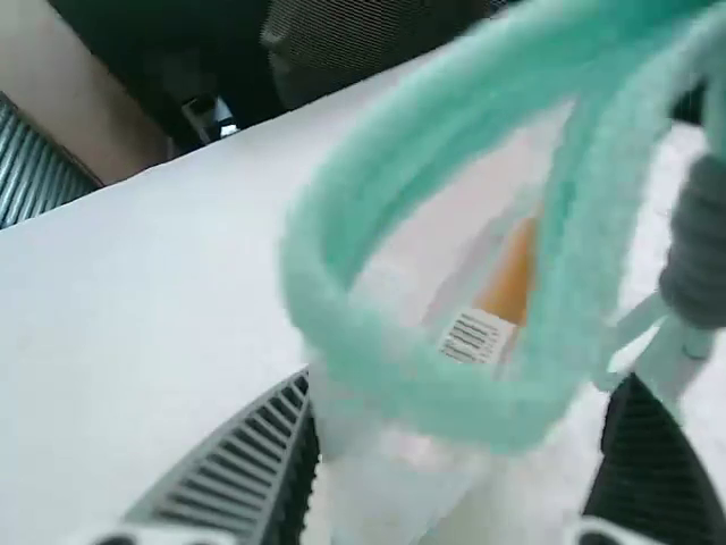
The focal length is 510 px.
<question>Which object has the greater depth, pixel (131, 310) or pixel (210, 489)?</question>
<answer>pixel (131, 310)</answer>
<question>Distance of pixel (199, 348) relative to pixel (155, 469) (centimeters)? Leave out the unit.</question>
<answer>8</answer>
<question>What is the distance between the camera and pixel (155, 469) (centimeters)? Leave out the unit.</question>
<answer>29</answer>
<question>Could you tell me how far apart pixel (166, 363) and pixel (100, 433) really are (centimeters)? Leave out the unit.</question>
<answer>5</answer>
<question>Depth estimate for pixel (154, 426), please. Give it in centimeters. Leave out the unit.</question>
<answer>30</answer>
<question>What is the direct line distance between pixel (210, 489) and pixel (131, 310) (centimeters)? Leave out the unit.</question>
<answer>33</answer>
